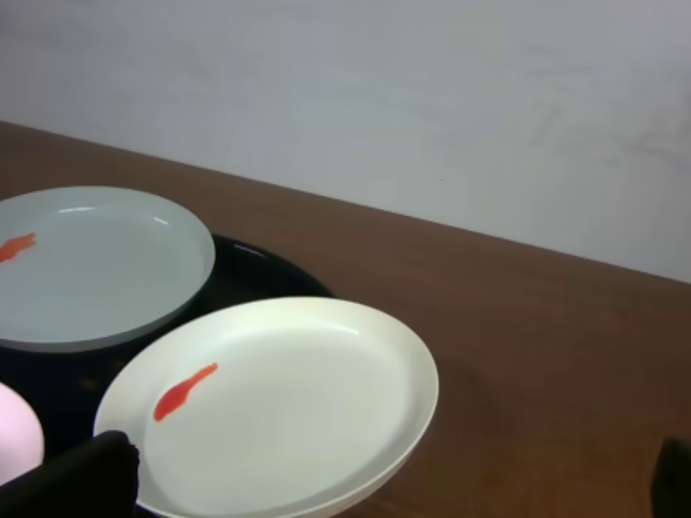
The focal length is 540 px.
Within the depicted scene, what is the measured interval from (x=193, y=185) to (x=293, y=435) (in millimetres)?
414

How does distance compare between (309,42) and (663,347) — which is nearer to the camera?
(663,347)

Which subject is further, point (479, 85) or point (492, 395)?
point (479, 85)

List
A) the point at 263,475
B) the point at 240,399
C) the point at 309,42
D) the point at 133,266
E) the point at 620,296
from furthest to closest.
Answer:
the point at 309,42
the point at 620,296
the point at 133,266
the point at 240,399
the point at 263,475

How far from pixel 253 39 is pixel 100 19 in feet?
0.639

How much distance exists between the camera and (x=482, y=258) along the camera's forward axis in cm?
57.1

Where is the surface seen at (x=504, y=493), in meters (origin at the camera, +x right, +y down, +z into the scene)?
(0.092, 0.136, 0.303)

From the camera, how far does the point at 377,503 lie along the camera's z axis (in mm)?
290

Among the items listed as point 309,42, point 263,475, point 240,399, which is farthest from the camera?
point 309,42

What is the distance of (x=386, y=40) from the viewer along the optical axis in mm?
574

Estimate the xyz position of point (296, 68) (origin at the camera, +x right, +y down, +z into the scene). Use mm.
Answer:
(-54, -214, 616)

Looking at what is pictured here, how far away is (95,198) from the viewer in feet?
1.609

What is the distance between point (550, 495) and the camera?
304 millimetres

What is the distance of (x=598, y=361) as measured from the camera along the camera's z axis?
0.428 metres

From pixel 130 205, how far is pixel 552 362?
1.266 ft

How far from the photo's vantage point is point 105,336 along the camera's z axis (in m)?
0.366

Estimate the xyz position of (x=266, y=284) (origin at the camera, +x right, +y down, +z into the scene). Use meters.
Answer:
(-0.065, 0.022, 0.459)

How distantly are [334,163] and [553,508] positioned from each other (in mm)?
456

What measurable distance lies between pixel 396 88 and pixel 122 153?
0.368 m

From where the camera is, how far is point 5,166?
25.02 inches

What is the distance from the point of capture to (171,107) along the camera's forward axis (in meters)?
0.683

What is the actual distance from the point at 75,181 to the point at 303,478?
18.79 inches

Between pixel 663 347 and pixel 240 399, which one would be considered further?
pixel 663 347
